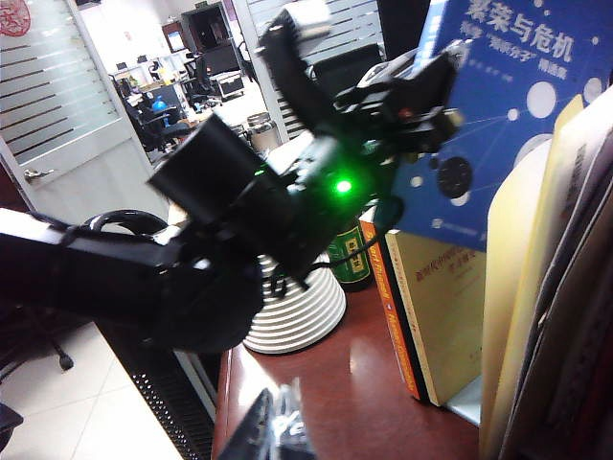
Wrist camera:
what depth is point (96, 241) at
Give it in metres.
0.284m

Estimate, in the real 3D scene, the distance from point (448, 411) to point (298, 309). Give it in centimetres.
22.2cm

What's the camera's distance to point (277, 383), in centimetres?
55.2cm

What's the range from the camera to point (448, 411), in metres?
0.449m

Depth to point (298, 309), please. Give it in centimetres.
58.3cm

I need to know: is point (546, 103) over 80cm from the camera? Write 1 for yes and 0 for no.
0

